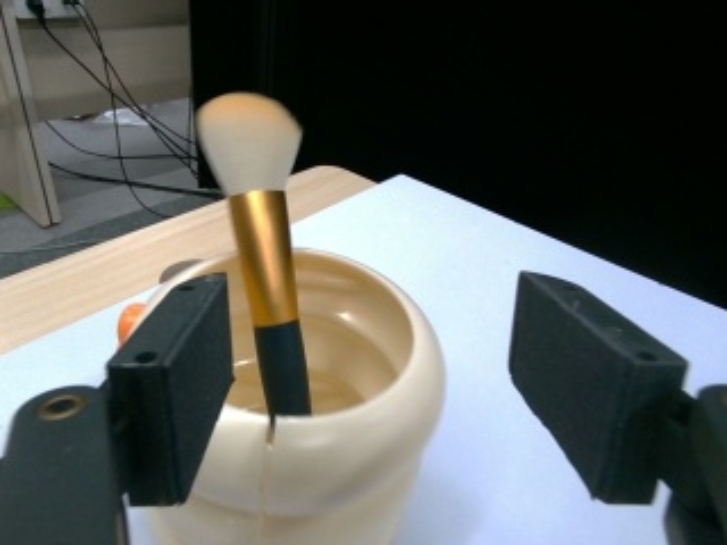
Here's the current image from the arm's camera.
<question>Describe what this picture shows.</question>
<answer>A makeup brush with a gold and black handle stands in a cream-coloured pot on a table, with black gripper fingers on either side and cables in the background.</answer>
<question>ok so the cream pot at pixel 353,443 and the spot at pixel 491,409, which one is further away from the camera in this shot</question>
<answer>The spot at pixel 491,409 is more distant.</answer>
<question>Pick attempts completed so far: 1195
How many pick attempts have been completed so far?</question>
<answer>1195 pick attempts</answer>
<question>How far would I have to move to get from the spot at pixel 673,346 to the spot at pixel 19,366 in a straight line?</question>
<answer>It comes to 40.5 centimeters.</answer>
<question>How far back is the spot at pixel 107,98 relative to the spot at pixel 448,339, as seen by the camera?</question>
<answer>Looks like 123.1 centimeters.</answer>
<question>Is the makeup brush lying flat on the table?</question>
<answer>No, the makeup brush is standing upright in a container.</answer>
<question>Now find how far the cream pot at pixel 353,443 is from the spot at pixel 344,418.</question>
<answer>It comes to 0.7 centimeters.</answer>
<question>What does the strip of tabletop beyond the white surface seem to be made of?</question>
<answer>It seems to be made of light-coloured wood or a wood-look laminate.</answer>
